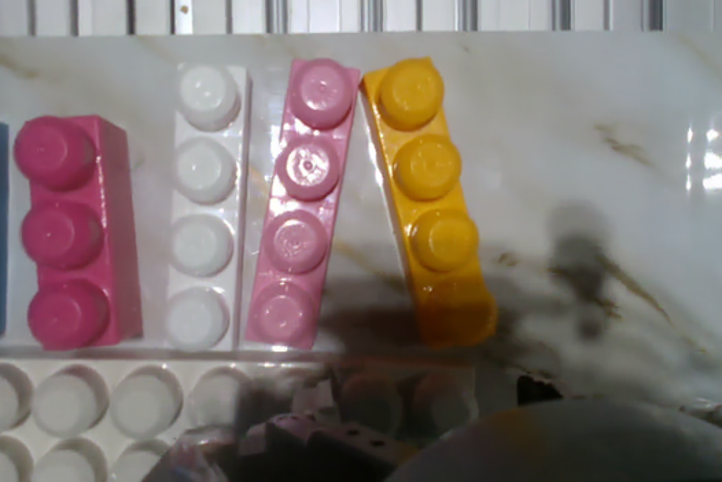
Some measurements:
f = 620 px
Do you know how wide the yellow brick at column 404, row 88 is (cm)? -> about 3.0 centimeters
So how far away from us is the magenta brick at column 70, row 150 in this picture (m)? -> about 0.238 meters
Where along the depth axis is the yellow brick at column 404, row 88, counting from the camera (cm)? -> about 25.7 centimeters
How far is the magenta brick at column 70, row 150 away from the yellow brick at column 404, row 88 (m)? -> about 0.135 meters
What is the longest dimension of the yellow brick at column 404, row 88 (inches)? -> about 4.8 inches
